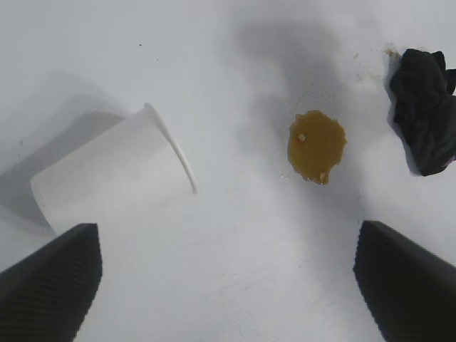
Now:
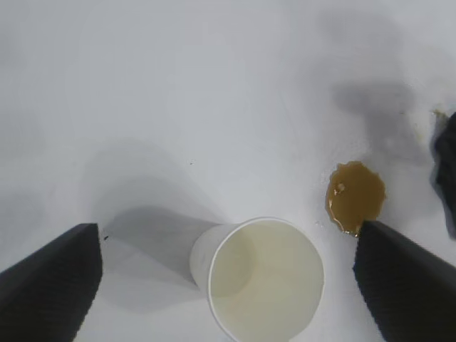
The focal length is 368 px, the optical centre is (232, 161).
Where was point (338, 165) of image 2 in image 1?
[297, 116]
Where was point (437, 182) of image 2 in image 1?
[394, 122]
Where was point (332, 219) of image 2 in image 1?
[296, 170]
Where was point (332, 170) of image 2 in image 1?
[291, 122]
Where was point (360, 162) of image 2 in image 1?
[319, 111]
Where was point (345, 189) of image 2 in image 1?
[306, 140]
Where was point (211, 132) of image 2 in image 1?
[161, 96]
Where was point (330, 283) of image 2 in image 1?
[300, 232]
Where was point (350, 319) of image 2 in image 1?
[324, 264]
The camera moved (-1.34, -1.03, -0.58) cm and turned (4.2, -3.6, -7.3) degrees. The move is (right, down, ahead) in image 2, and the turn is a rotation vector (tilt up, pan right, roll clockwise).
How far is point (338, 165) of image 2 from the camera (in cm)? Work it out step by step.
Match in image 1: (297, 116)
Lens distortion: small
Without the rotation = (297, 116) rotated by (-4.2, 3.6, 7.3) degrees = (324, 153)
Shift in x = 324 - 338 = -14 px
Pixels from centre = 324 - 232 = 92 px
Depth = (focal length * move right - pixels from centre * move ahead) / shift = (368 * (-1.34) - 92 * (-0.58)) / (-14) = (-493.12 - (-53.36)) / (-14) = -439.76 / (-14) = 31.4 cm
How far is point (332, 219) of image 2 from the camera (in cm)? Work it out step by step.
Match in image 1: (296, 170)
Lens distortion: small
Without the rotation = (296, 170) rotated by (-4.2, 3.6, 7.3) degrees = (317, 207)
Shift in x = 317 - 332 = -15 px
Pixels from centre = 317 - 232 = 85 px
Depth = (focal length * move right - pixels from centre * move ahead) / shift = (368 * (-1.34) - 85 * (-0.58)) / (-15) = (-493.12 - (-49.3)) / (-15) = -443.82 / (-15) = 29.6 cm
